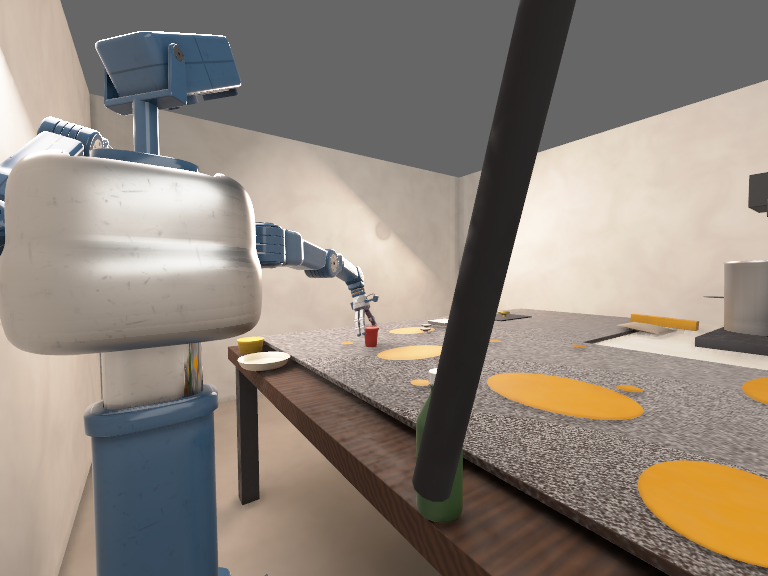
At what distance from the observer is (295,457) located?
201.5 centimetres

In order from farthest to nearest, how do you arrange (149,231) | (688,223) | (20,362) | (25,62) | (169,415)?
(688,223) > (25,62) > (20,362) > (169,415) > (149,231)

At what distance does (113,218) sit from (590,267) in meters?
3.57

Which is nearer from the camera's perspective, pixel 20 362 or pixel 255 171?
pixel 20 362

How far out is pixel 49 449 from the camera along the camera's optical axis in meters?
1.18

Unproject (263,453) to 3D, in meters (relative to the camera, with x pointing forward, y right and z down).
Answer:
(2.062, -0.730, 1.003)

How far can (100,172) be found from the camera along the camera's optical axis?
1.410 ft

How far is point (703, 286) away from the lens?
2540 millimetres

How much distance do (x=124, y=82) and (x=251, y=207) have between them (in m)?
0.39

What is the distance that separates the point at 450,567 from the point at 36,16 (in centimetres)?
199.7

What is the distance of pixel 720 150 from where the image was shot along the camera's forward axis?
8.023 feet

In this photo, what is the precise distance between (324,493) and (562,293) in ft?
9.40

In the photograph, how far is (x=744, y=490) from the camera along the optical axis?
46.4 cm

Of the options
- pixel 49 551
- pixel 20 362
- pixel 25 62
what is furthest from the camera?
pixel 49 551

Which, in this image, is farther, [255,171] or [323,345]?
[255,171]

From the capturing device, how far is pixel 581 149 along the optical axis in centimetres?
321.9

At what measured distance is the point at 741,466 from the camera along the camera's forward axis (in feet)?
1.73

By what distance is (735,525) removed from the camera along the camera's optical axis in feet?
1.31

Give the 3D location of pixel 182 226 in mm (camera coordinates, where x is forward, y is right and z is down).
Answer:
(475, -281, -86)

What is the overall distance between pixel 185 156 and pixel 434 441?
125.64 inches

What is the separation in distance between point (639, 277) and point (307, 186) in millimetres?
3058

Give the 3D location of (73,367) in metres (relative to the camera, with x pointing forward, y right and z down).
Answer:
(1.589, -1.450, 0.371)

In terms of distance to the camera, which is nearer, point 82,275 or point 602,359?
point 82,275
